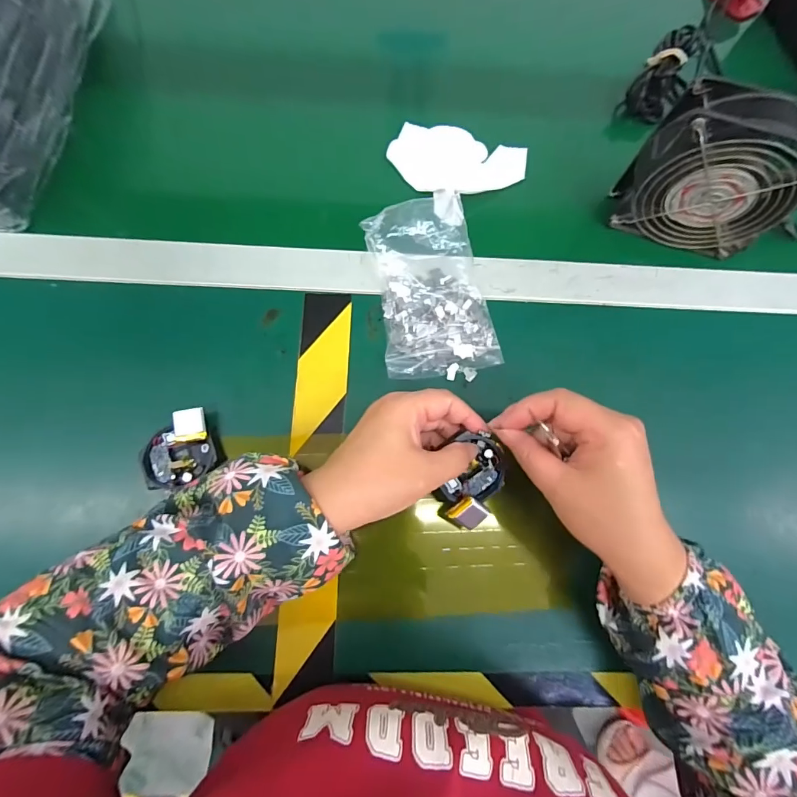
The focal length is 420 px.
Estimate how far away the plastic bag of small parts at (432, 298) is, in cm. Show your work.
Edge pixels: (406, 200), (451, 380)
Physical size ~ 14.9 cm
Size in pixels = sqrt((451 - 406)**2 + (380 - 200)**2) = 186 px
Depth = focal length * physical size / size in pixels = 420 * 14.9 / 186 = 33.6 cm
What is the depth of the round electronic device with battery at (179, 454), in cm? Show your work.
Edge pixels: (141, 466), (213, 442)
Physical size ~ 5.5 cm
Size in pixels = sqrt((213 - 141)**2 + (466 - 442)**2) = 76 px
Depth = focal length * physical size / size in pixels = 420 * 5.5 / 76 = 30.4 cm
